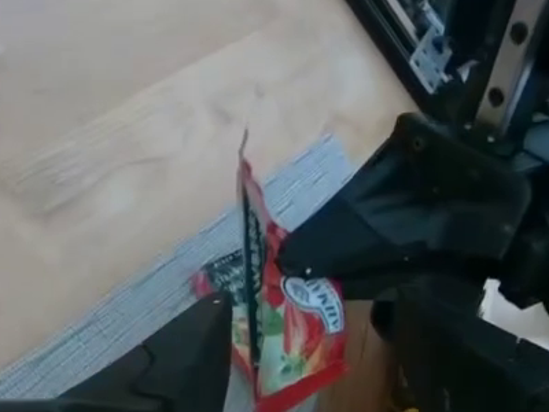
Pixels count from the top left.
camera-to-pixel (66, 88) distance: 22.6 centimeters
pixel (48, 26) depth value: 23.3 centimeters
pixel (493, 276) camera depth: 16.0 centimeters
